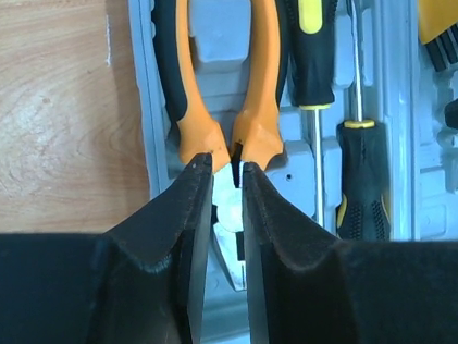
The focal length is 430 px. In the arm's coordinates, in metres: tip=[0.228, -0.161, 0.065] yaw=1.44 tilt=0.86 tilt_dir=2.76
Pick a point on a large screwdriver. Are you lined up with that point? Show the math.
Large screwdriver: pixel (309, 2)
Going straight down, the gripper lands at: (207, 156)
Offset right in the image ≈ 0.042 m
Offset up in the image ≈ 0.065 m
Image right, in the arm's axes = (cos(yaw), sin(yaw)) = (cos(1.44), sin(1.44)) = (0.130, 0.991)
Image up, in the arm's axes = (-sin(yaw), cos(yaw)) = (-0.991, 0.130)
Move = offset right × image right + offset up × image up = 0.042 × (0.130, 0.991) + 0.065 × (-0.991, 0.130) = (-0.059, 0.050) m
Goal = tip + move = (0.228, -0.161) + (-0.059, 0.050) = (0.169, -0.111) m
Distance to move = √((-0.059)² + 0.050²) = 0.077 m
Lined up (within 0.02 m)? 0.077 ≥ 0.02, so no
